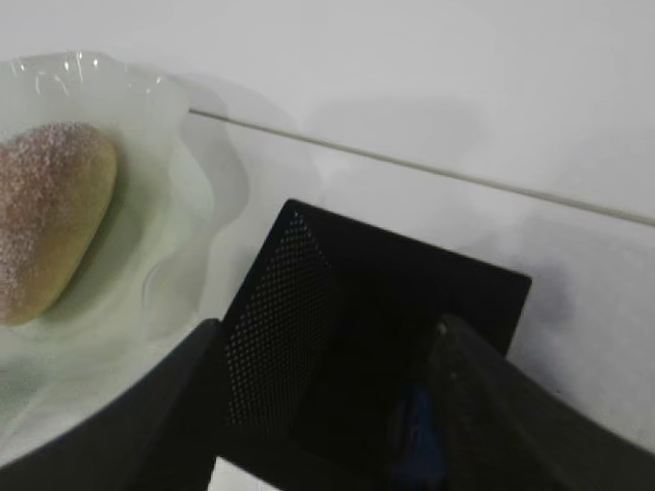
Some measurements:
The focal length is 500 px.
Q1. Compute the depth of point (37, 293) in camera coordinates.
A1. 0.249 m

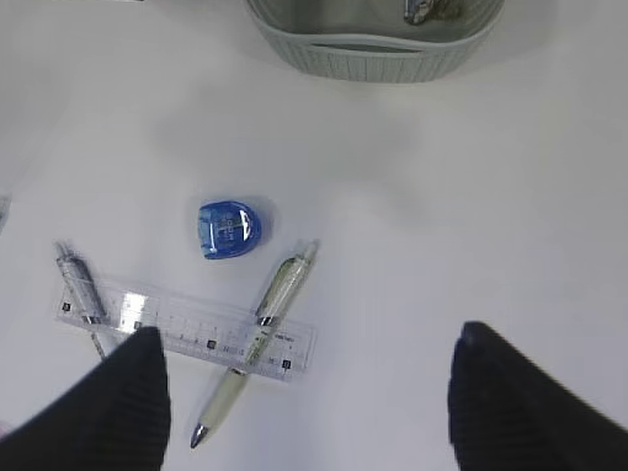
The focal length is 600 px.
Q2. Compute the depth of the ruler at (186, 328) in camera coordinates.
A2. 0.399 m

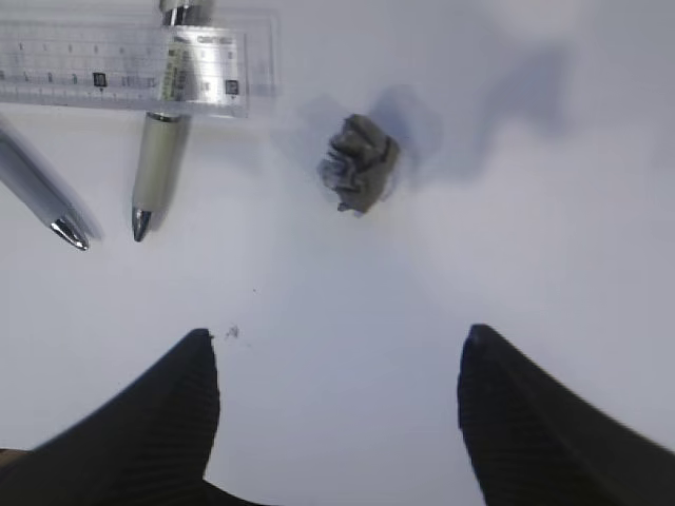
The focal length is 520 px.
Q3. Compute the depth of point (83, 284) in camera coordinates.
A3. 0.235 m

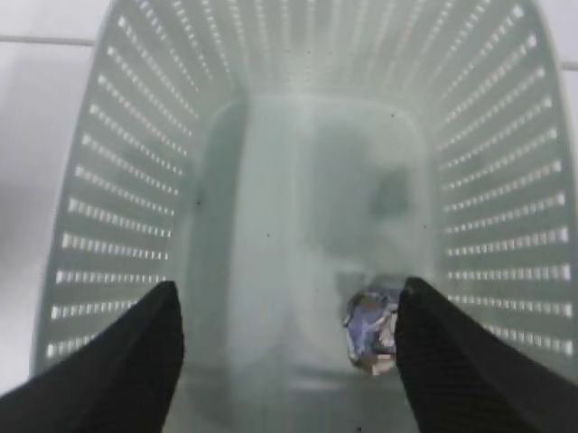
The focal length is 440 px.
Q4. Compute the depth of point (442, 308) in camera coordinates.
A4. 0.098 m

